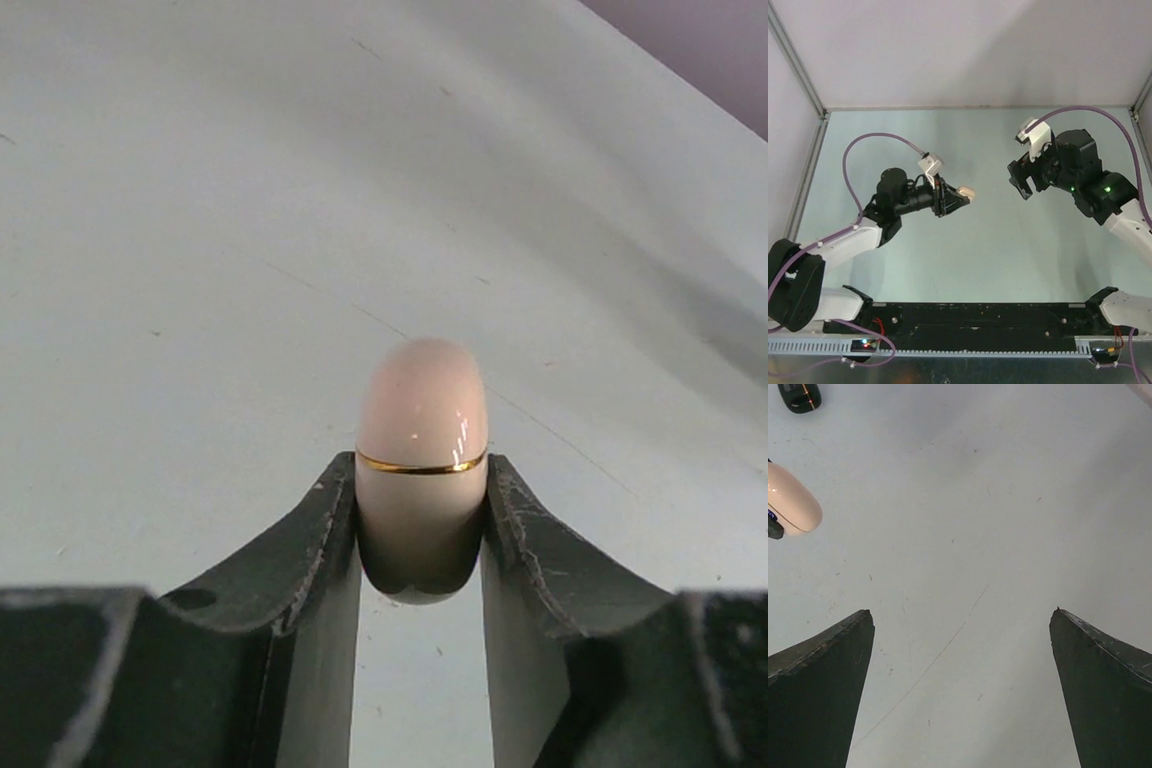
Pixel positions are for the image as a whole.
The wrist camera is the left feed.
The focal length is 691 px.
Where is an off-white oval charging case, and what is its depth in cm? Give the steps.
Pixel: (423, 408)
Edges: (422, 339), (422, 604)
Span in pixels = 604 - 339 = 265 px
True span ≈ 4.5 cm
Depth = focal length × true span / span in pixels = 691 × 4.5 / 265 = 11.7 cm
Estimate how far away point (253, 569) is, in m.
0.086
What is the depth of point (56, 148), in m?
0.341
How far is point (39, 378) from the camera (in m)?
0.285
